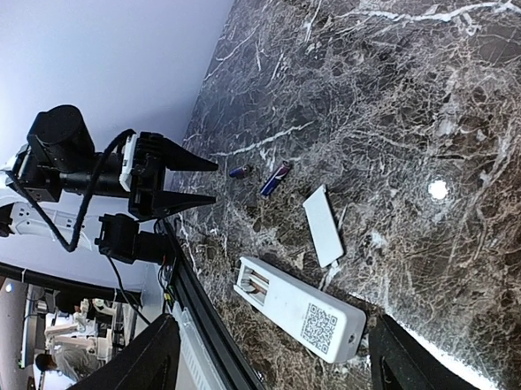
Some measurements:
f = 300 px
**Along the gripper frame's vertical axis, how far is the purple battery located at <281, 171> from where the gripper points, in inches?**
down by 1.2 inches

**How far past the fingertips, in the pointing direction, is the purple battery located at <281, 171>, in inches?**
about 7.9 inches

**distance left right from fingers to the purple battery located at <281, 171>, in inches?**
right by 0.2 inches

